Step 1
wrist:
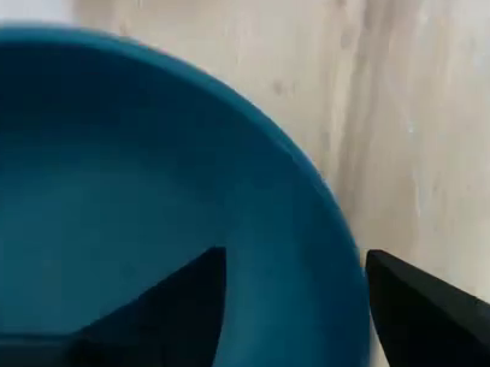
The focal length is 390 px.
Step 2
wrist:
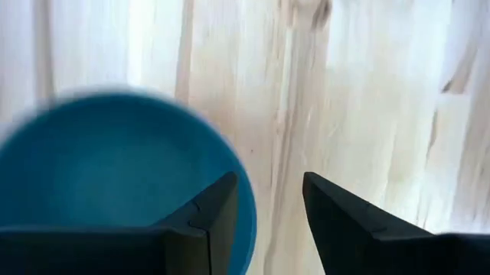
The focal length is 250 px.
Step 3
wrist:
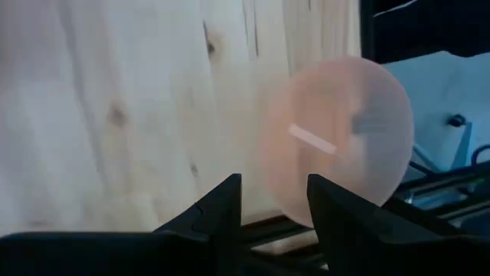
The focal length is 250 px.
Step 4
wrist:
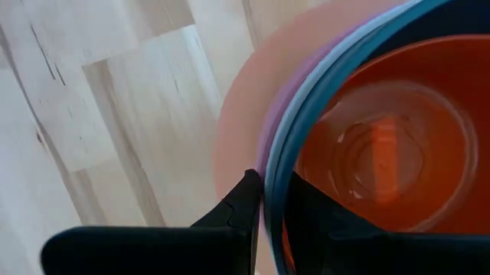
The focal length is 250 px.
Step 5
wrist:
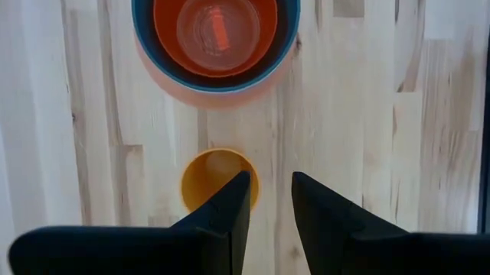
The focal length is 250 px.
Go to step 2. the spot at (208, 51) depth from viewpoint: 23.2 cm
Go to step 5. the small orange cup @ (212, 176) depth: 34.0 cm
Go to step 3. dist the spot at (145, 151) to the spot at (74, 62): 12.7 cm
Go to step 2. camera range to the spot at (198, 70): 23.2 cm
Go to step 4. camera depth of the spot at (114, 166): 20.1 cm
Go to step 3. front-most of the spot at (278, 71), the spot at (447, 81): the spot at (278, 71)
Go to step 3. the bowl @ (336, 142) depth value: 36.3 cm
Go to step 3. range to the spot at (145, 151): 32.1 cm
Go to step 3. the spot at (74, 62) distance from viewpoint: 28.3 cm
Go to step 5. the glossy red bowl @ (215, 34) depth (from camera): 32.1 cm
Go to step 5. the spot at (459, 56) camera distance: 35.7 cm
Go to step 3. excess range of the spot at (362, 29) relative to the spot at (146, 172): 5.5 cm
